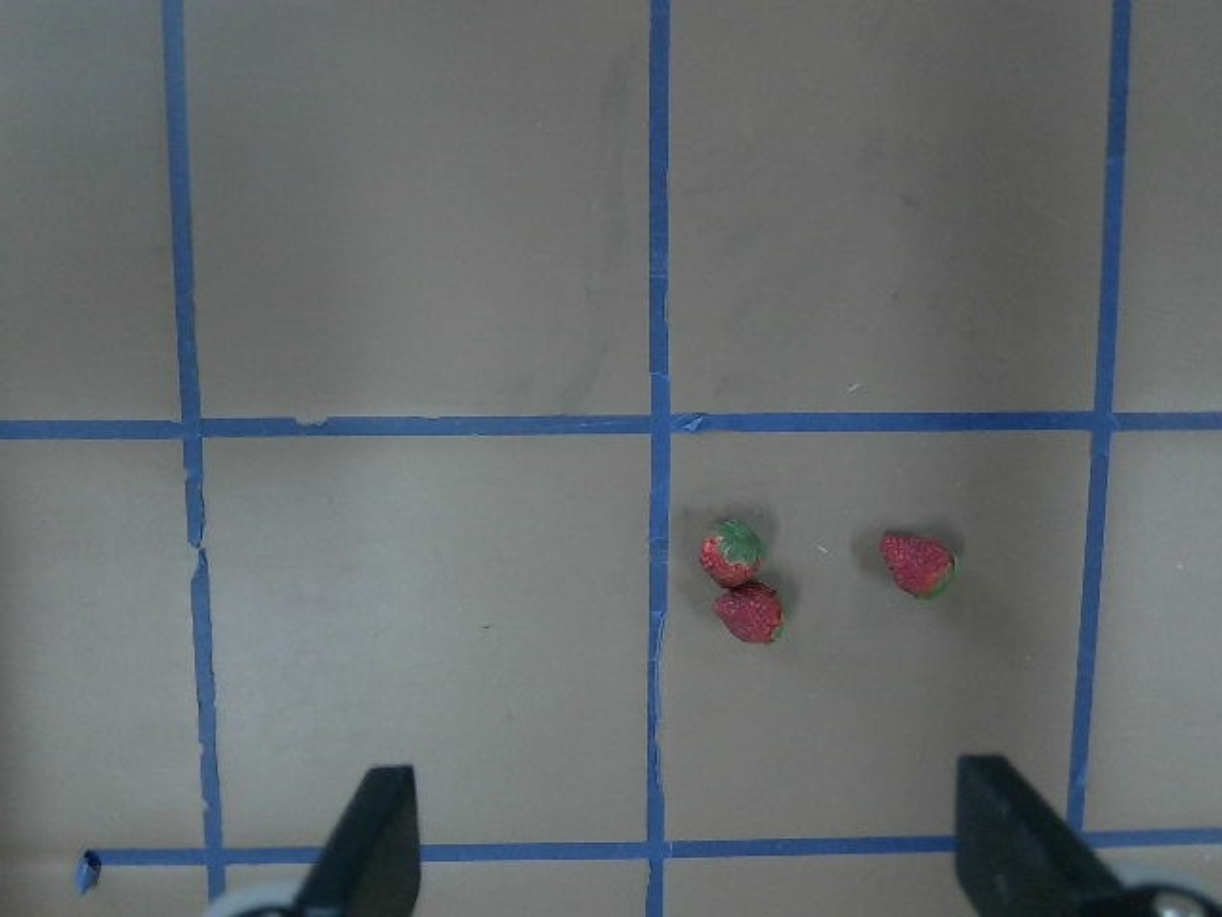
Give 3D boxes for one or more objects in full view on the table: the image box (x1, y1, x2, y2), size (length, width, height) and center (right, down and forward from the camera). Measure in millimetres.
red strawberry: [701, 520, 764, 588], [29, 29, 32], [61, 47, 457] mm
red strawberry: [714, 581, 783, 644], [31, 28, 30], [70, 78, 462] mm
red strawberry: [880, 533, 957, 600], [31, 30, 29], [158, 56, 461] mm

